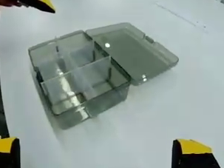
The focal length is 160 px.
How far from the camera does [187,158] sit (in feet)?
0.363

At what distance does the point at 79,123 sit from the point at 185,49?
29.7 centimetres

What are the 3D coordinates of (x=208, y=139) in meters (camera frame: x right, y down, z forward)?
(0.150, 0.088, 0.198)

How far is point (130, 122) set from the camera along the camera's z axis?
0.220 metres

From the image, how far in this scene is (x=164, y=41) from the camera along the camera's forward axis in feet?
1.190

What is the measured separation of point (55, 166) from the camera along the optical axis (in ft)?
0.557

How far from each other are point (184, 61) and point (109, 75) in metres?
0.175

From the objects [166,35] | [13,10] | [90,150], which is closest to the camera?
[90,150]

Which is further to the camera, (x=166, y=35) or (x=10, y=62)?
(x=166, y=35)

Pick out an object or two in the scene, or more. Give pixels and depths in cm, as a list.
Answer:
- box [77,76]: 22.3 cm

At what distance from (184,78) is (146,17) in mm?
262

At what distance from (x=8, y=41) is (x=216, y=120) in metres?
0.509

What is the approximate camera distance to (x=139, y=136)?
0.675ft

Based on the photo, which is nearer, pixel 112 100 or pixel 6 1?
pixel 112 100

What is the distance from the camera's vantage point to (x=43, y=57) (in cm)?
27.6

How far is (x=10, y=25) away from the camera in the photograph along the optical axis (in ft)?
1.354

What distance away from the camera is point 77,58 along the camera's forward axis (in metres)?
0.269

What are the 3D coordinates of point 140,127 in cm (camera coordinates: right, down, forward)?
(4.2, 6.2, 21.5)
